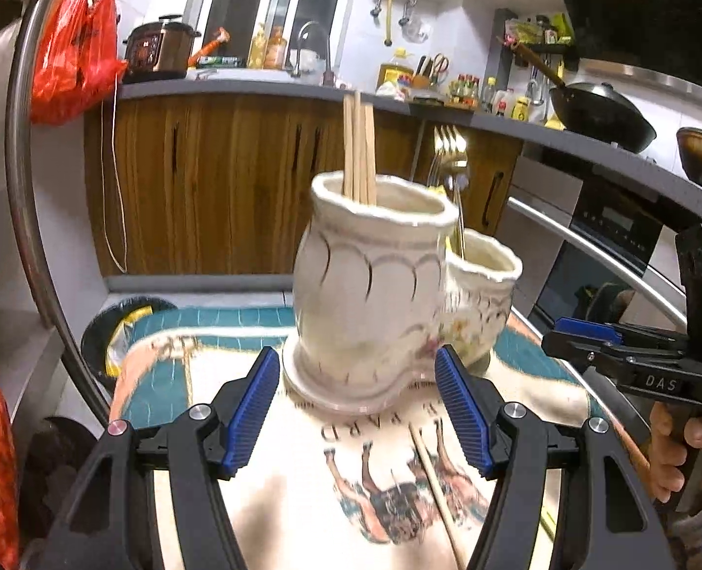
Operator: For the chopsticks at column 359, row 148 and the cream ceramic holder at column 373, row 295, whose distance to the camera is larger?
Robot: Farther: the chopsticks
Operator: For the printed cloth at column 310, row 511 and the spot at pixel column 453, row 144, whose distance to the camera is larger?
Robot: Farther: the spot at pixel column 453, row 144
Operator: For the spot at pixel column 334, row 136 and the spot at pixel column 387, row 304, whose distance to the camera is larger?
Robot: Farther: the spot at pixel column 334, row 136
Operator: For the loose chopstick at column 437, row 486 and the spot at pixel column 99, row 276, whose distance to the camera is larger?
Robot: Farther: the spot at pixel column 99, row 276
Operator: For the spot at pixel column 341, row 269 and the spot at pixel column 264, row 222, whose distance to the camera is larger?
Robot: Farther: the spot at pixel column 264, row 222
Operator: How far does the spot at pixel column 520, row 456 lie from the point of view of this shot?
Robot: About 5.5 centimetres from the camera.
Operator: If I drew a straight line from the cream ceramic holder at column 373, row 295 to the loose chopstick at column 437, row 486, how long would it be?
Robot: Around 13.4 centimetres.
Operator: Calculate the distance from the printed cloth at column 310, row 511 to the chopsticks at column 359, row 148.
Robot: I get 22.7 centimetres.
